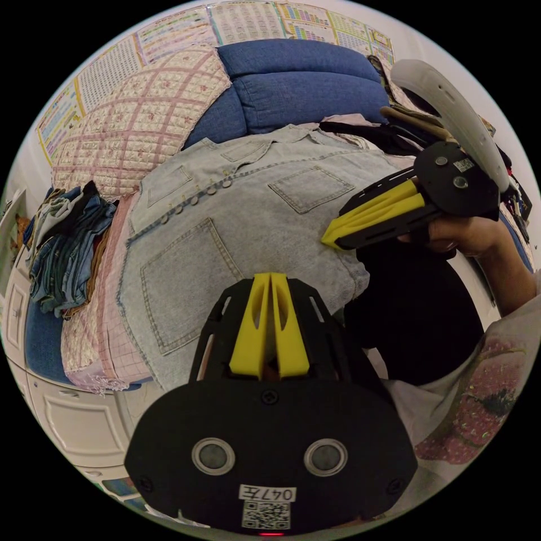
- z offset point (309, 152) from point (163, 288): 166 millimeters
- more remote of point (276, 209) and point (329, 297): point (276, 209)
- z offset point (319, 141) from point (188, 202): 83 millimeters
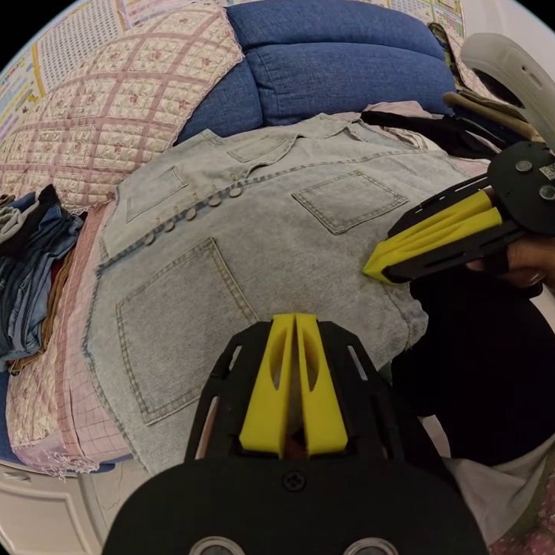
- z offset point (452, 179) from point (328, 266): 101 millimeters
- more remote of point (114, 317) and point (109, 360): point (114, 317)
